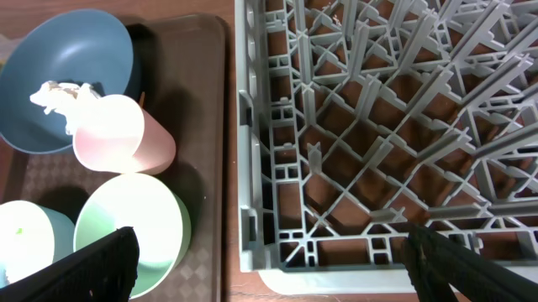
### Aligning with the brown tray @ (180,43). Lateral correction? Vertical correction (inches)?
4.8 left; 1.9 up

### lateral offset of the pink cup @ (123,143) from the gripper fingers (inches)?
6.1 left

### would 17 inches of forward travel leave the gripper short of the brown tray @ (180,43)
Write 1 for yes and 0 for no.
0

